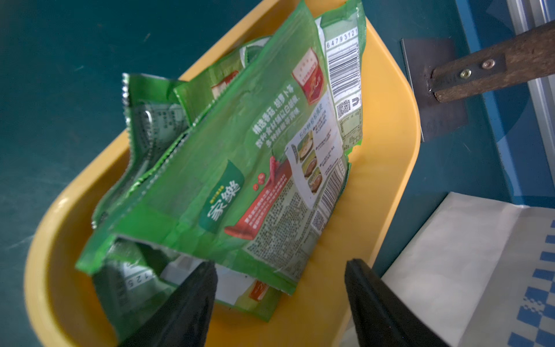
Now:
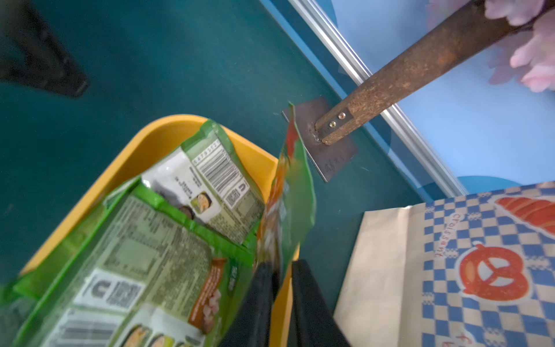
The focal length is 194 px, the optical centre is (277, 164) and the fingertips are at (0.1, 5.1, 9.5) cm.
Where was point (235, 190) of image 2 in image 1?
[347, 101]
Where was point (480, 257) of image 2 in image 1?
out of view
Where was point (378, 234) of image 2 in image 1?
[464, 219]
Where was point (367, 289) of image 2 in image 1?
[437, 264]
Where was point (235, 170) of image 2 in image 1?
[357, 77]
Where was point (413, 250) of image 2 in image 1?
[518, 252]
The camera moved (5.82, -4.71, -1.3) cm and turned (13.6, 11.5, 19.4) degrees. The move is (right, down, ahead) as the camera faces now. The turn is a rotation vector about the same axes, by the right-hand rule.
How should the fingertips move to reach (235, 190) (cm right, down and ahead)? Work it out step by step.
Same point in image 1: (347, 101)
Lens distortion: small
With the camera's turn undone = (347, 101) rotated by (-13.6, -11.5, -19.4) degrees = (289, 139)
Disparity in x = 289 - 235 = 54 px
Pixels from centre = 289 - 277 = 12 px
Depth = (focal length · move right - pixels from centre · move ahead) / disparity = (194 · 5.82 - 12 · (-1.3)) / 54 = (1129.08 - (-15.6)) / 54 = 1144.68 / 54 = 21.2 cm
Right of the camera ≈ -4.6 cm
Down from the camera ≈ 2.7 cm
Offset = (right, down, depth) - fingertips = (-4.6, 2.7, 21.2) - (0.1, 5.1, 9.5) = (-4.7, -2.4, 11.7) cm
Between the fingers? no
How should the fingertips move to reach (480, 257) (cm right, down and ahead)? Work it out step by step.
Same point in image 1: out of view, so can't triangulate
Estimated depth ≈ 18.5 cm
Right of the camera ≈ 19.4 cm
Down from the camera ≈ 8.4 cm
Offset = (right, down, depth) - fingertips = (19.4, 8.4, 18.5) - (0.1, 5.1, 9.5) = (19.3, 3.3, 9.0) cm
Between the fingers? no
